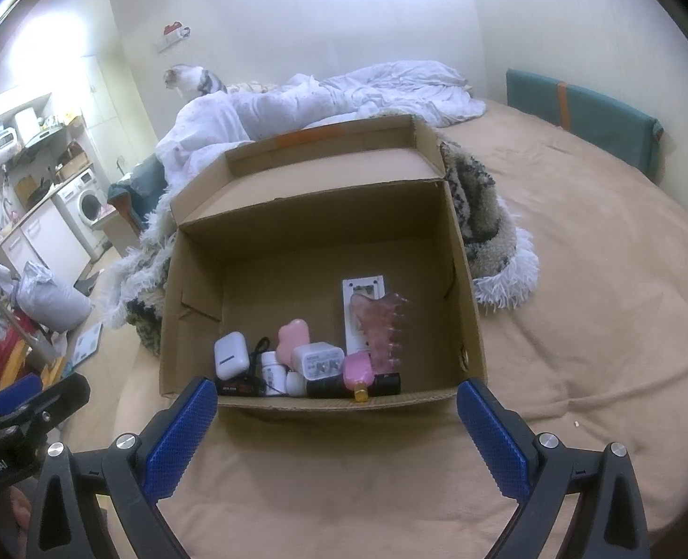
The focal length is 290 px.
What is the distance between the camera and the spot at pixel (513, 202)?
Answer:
Its depth is about 47.1cm.
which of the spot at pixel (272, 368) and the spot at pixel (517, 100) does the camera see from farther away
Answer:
Looks like the spot at pixel (517, 100).
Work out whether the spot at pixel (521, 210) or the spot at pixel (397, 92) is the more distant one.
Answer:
The spot at pixel (397, 92) lies farther out.
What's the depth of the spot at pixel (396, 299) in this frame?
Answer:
27.9cm or so.
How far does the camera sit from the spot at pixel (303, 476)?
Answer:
22.2cm from the camera.
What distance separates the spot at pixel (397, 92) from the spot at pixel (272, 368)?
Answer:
130.6cm
